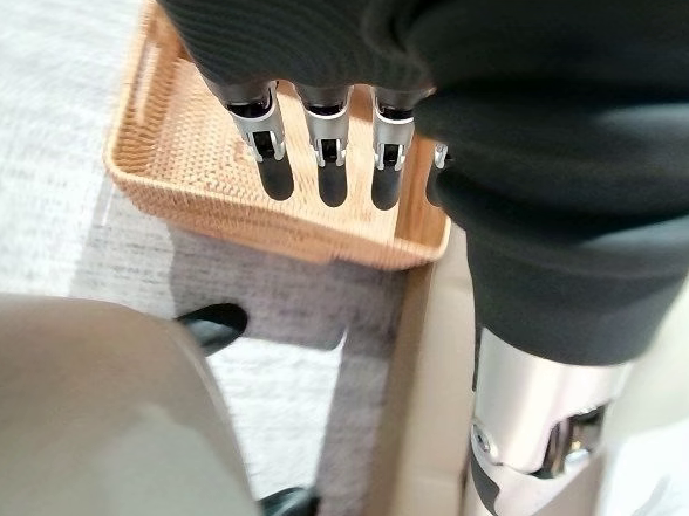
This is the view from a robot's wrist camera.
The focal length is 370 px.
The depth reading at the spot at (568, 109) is four centimetres.
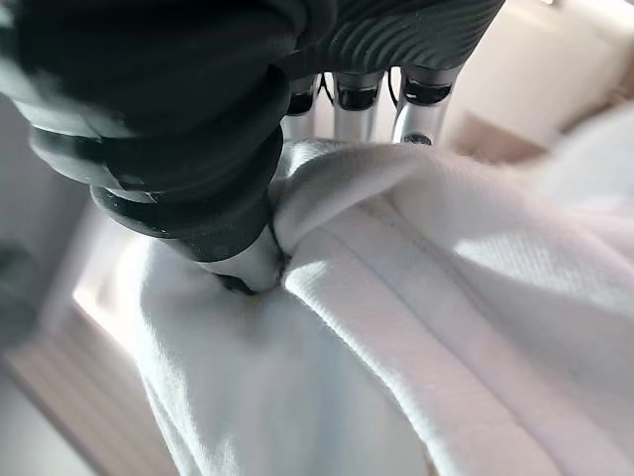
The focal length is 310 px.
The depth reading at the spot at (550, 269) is seven centimetres.
